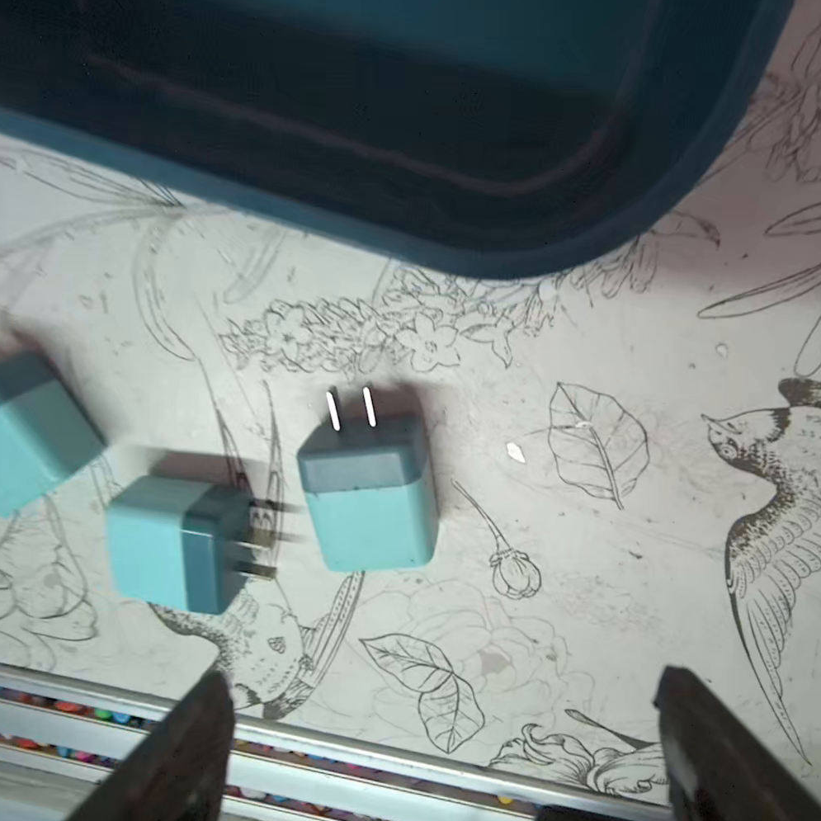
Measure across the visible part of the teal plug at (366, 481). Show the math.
Real span ~ 4.3 cm
Edge pixels: (303, 490), (430, 472)
Span in pixels = sqrt((430 - 303)**2 + (490 - 472)**2) = 128 px
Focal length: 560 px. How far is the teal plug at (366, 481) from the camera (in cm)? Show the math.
Distance = focal length * real span / span in pixels = 560 * 4.3 / 128 = 18.8 cm
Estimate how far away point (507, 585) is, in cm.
22.2
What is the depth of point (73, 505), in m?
0.236
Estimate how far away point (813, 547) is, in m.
0.200
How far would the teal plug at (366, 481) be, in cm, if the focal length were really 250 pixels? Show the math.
Distance = focal length * real span / span in pixels = 250 * 4.3 / 128 = 8.4 cm
